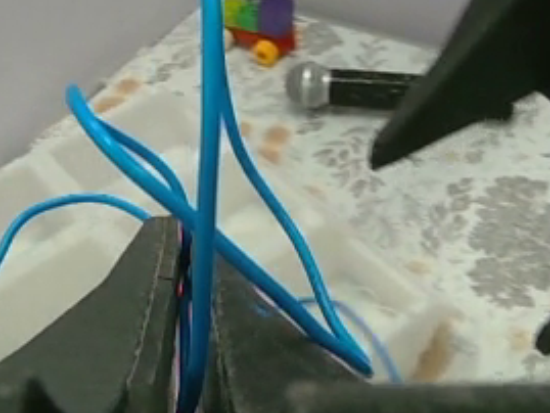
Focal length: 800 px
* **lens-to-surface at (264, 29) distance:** 91.2 cm
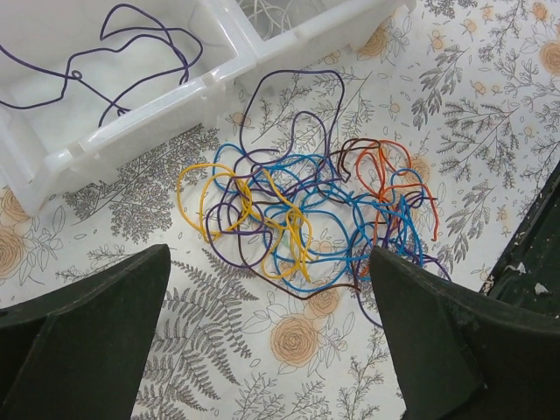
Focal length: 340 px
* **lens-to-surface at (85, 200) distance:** 26.7 cm
